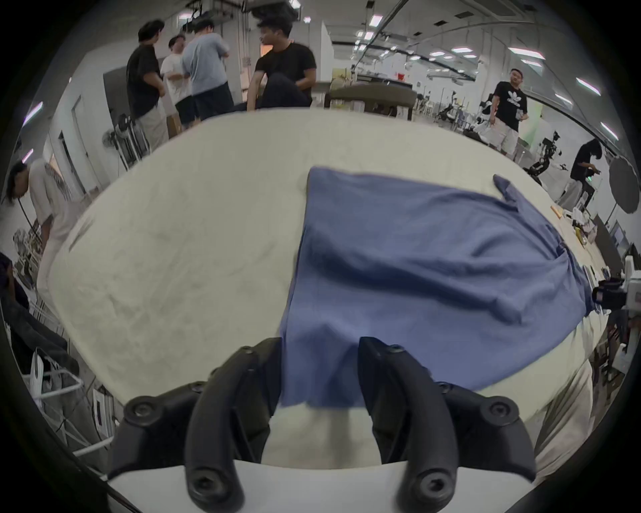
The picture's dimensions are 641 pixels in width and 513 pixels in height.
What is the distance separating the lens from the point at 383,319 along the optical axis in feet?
0.525

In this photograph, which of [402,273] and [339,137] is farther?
[339,137]

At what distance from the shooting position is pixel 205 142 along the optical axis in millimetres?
468

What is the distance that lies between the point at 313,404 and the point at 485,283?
0.769 feet

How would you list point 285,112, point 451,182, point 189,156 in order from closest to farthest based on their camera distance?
point 451,182, point 189,156, point 285,112

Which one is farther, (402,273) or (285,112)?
(285,112)

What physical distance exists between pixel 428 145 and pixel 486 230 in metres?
0.399

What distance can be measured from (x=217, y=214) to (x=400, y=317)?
0.263 meters

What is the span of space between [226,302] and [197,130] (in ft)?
3.122

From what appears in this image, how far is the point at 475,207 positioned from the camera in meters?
0.271

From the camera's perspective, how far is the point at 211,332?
0.481ft

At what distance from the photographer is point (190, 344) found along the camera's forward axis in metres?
0.137

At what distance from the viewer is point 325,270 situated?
18.8 centimetres

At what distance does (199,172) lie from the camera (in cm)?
33.0

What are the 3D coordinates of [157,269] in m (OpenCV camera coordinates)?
(-0.210, 0.015, 0.182)

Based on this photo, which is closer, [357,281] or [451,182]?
[357,281]

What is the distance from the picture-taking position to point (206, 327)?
0.149m

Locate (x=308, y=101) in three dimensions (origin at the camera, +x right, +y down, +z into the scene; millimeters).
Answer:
(-91, -1141, 1080)

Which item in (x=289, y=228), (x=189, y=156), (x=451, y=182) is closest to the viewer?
(x=289, y=228)

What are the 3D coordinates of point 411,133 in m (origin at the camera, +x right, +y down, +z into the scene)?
(0.339, -0.465, 0.559)

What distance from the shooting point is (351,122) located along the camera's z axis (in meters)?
0.582

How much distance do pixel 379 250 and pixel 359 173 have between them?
7.03 inches

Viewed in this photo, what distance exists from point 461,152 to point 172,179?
2.940 feet
